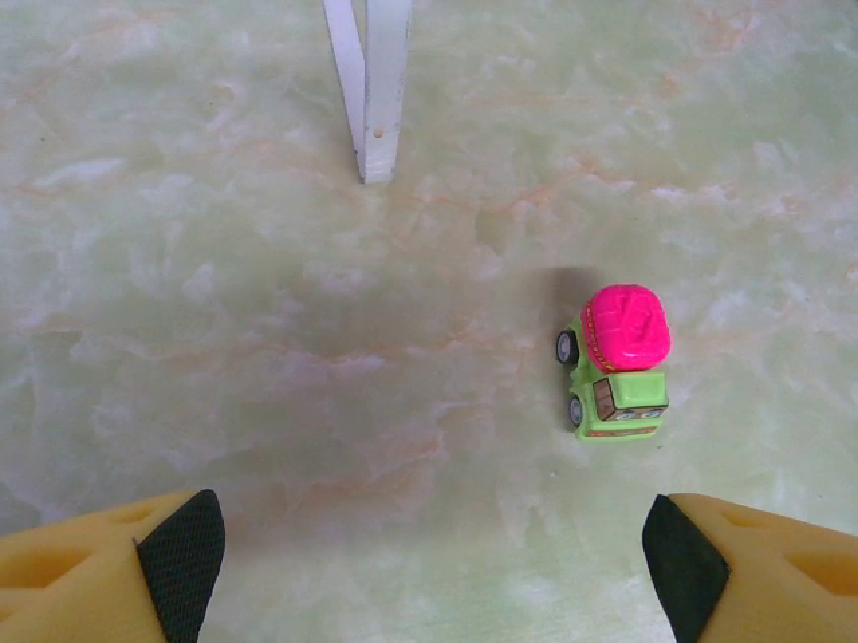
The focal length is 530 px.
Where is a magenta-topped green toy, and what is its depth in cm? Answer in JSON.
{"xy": [624, 355], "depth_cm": 16.8}
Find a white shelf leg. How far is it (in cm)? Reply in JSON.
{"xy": [376, 94], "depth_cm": 15.6}
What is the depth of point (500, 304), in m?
0.20
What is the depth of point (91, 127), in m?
0.20
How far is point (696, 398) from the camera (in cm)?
20.4
